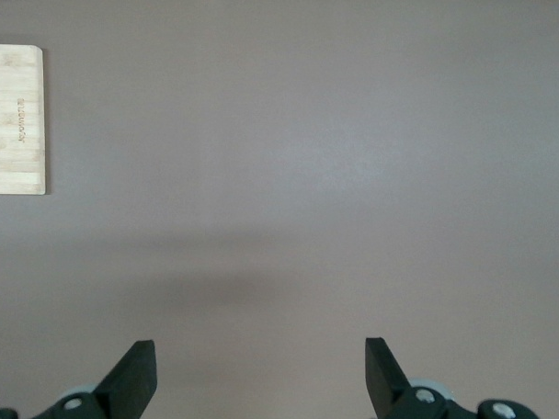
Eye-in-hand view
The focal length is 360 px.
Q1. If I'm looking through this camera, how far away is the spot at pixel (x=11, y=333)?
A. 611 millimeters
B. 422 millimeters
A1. A.

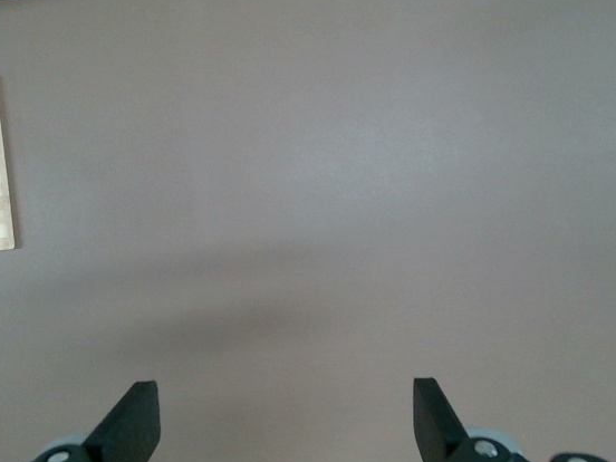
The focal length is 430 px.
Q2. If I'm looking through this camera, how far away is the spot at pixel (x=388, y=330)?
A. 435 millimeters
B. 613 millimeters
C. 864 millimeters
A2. B.

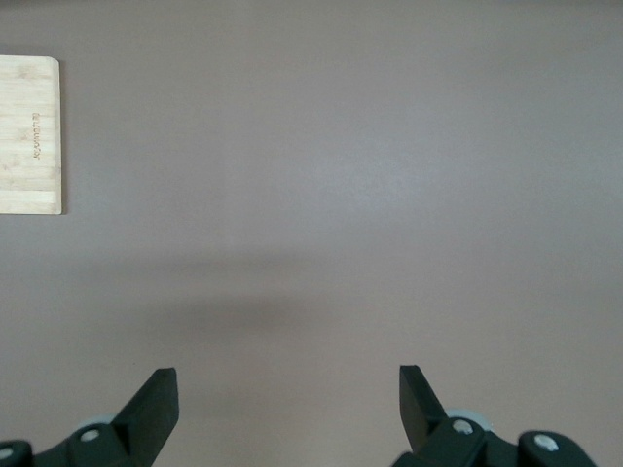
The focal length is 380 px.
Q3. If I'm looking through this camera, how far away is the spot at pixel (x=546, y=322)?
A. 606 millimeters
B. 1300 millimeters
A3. A.

